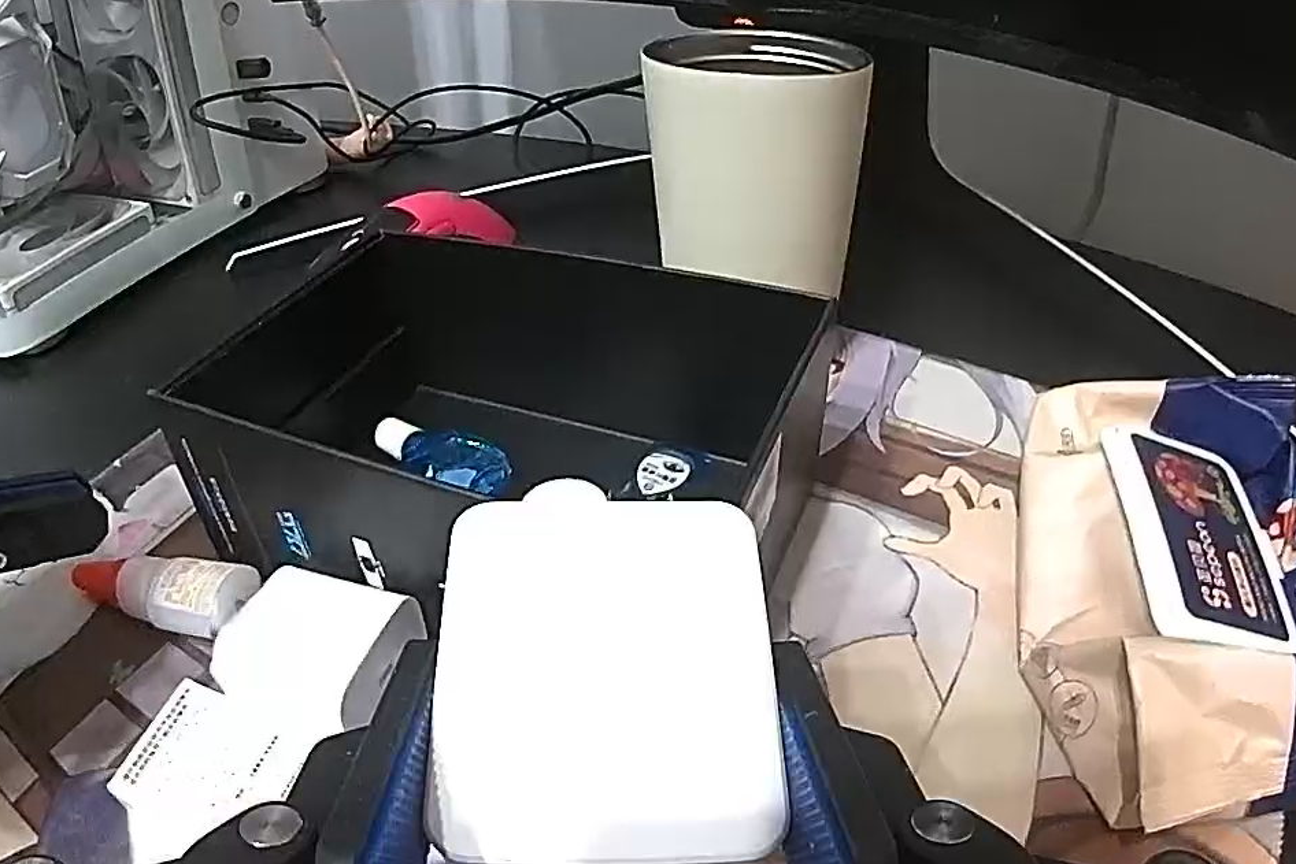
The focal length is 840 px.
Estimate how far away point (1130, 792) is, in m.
0.165
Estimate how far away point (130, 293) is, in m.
0.461
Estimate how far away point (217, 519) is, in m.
0.251
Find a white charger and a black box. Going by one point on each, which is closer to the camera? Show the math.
White charger: pixel (607, 694), depth ≈ 10.4 cm
Black box: pixel (577, 362), depth ≈ 29.7 cm
Depths: 10.4 < 29.7
Closer: white charger
